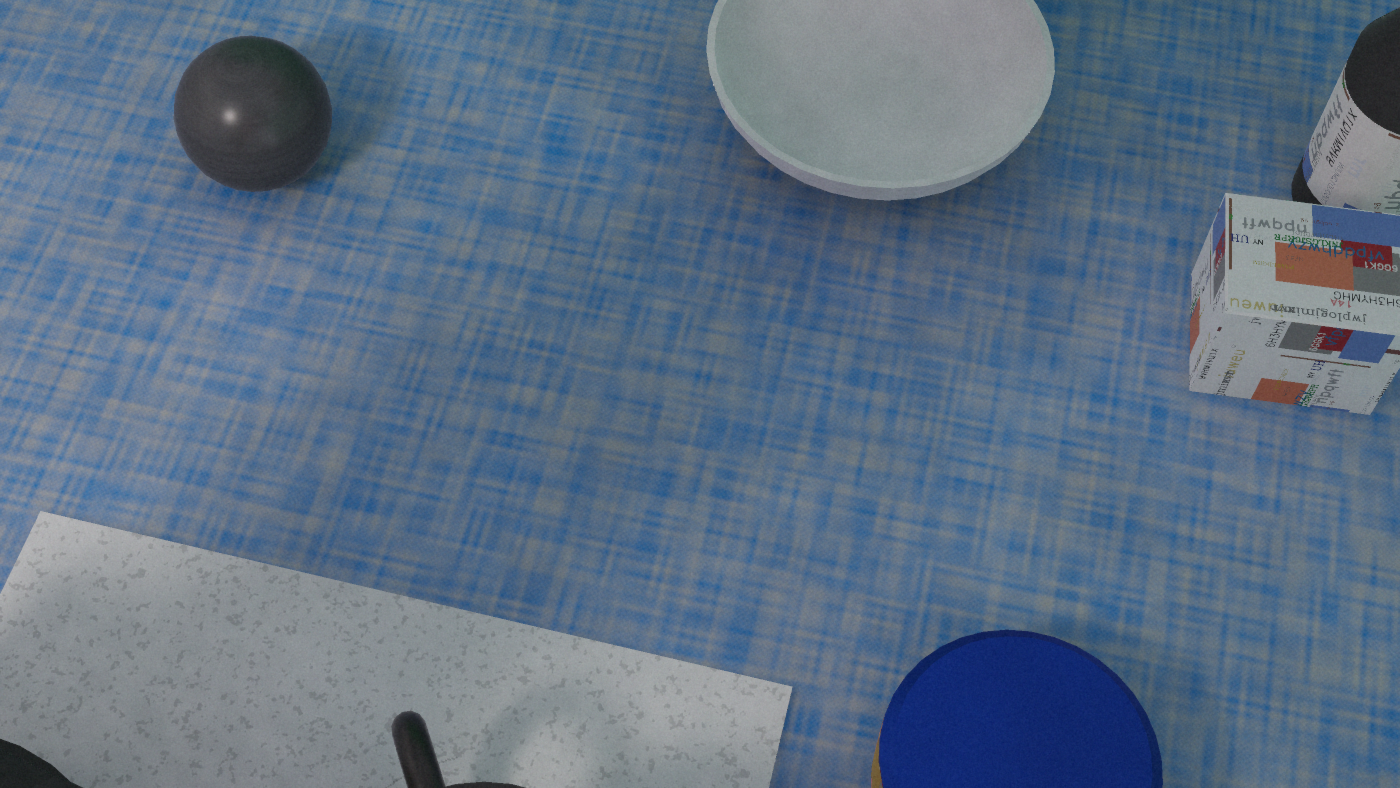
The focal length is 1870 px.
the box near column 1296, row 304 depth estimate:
62 centimetres.
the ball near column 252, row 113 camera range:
66 centimetres.
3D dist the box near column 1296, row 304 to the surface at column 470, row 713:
30 centimetres.
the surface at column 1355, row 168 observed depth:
67 centimetres.
